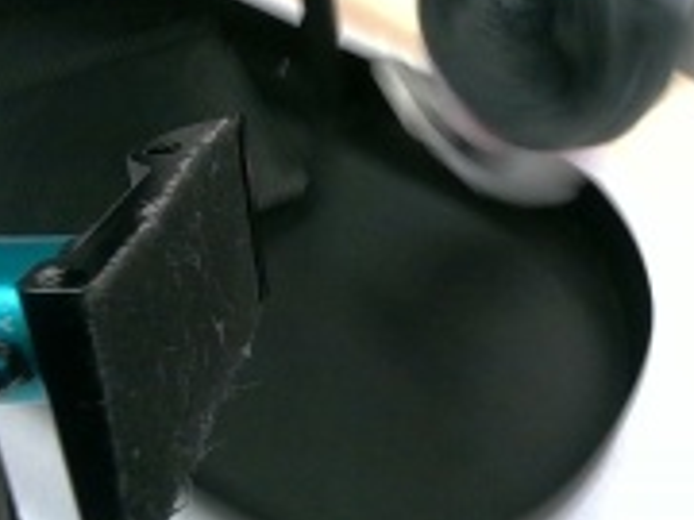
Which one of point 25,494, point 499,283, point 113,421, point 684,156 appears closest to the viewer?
point 113,421

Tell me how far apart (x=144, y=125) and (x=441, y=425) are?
6.17 inches

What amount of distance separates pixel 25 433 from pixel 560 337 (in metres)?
0.160

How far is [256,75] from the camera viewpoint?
1.077ft

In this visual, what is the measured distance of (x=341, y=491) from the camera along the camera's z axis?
0.796ft

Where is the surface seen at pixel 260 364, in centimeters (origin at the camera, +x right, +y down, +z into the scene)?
(-2.5, 3.2, 26.7)

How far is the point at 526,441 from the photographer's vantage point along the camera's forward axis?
24.4cm

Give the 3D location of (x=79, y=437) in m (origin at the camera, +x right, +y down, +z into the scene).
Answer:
(-0.023, 0.015, 0.079)

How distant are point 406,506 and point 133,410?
17.0 cm

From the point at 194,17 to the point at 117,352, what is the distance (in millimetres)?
282

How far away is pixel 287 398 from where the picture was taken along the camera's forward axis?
0.261 meters

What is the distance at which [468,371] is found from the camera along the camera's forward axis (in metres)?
0.260

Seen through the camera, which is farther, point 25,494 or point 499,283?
point 499,283

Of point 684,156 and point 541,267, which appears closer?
point 541,267

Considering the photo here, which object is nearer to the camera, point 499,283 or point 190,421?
point 190,421

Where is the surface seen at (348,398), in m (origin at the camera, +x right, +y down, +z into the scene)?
(0.002, 0.042, 0.259)

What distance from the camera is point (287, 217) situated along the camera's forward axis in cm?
29.6

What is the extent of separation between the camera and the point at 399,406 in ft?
0.838

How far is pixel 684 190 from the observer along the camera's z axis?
294 millimetres

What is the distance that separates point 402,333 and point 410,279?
0.020 m

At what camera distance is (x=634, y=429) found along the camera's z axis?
0.807ft

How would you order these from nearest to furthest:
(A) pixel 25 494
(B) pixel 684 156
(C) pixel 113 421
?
(C) pixel 113 421 < (A) pixel 25 494 < (B) pixel 684 156
